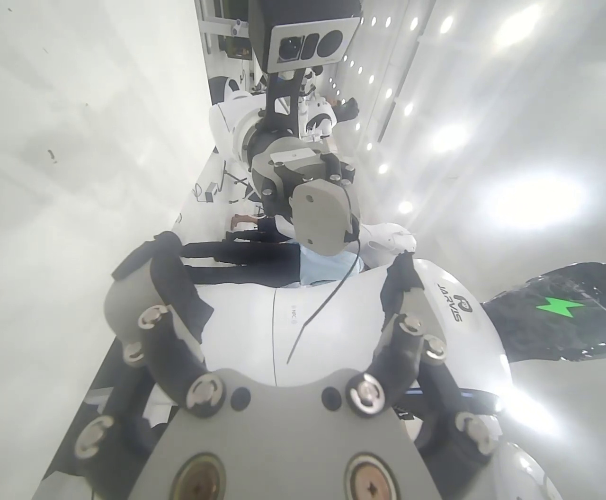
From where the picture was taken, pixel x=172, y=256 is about 100 mm away.
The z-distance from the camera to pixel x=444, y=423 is 61 mm.
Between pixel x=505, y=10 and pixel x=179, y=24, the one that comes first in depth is pixel x=179, y=24.
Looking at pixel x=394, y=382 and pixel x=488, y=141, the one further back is pixel x=488, y=141.
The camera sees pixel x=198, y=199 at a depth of 2349 mm.
